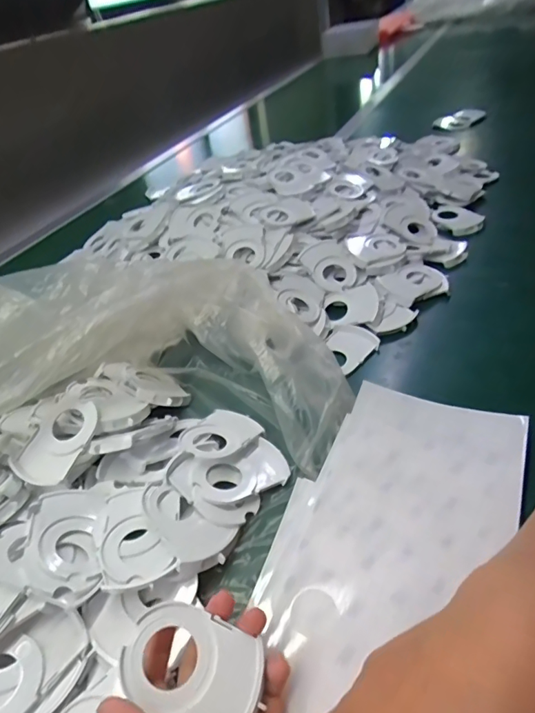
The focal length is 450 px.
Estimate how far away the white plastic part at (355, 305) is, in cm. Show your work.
Edge pixels: (324, 303), (379, 303)
Physical size: about 6.5 cm
Size in pixels = 379 - 324 = 55 px
Depth = focal length * physical size / size in pixels = 450 * 6.5 / 55 = 53.2 cm
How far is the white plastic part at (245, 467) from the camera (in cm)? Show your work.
Edge pixels: (199, 492), (285, 459)
Physical size: about 7.7 cm
Size in pixels = sqrt((285 - 199)^2 + (492 - 459)^2) = 92 px
Depth = focal length * physical size / size in pixels = 450 * 7.7 / 92 = 37.7 cm
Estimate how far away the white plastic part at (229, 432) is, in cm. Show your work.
Edge pixels: (178, 447), (263, 429)
Physical size: about 7.8 cm
Size in pixels = sqrt((263 - 178)^2 + (447 - 429)^2) = 87 px
Depth = focal length * physical size / size in pixels = 450 * 7.8 / 87 = 40.3 cm
